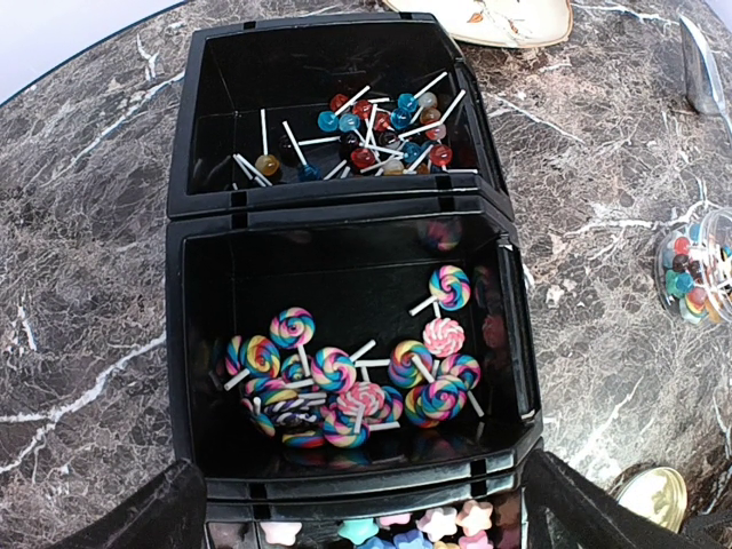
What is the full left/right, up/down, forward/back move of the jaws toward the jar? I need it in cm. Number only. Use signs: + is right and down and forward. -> [25.0, -1.3, 14.4]
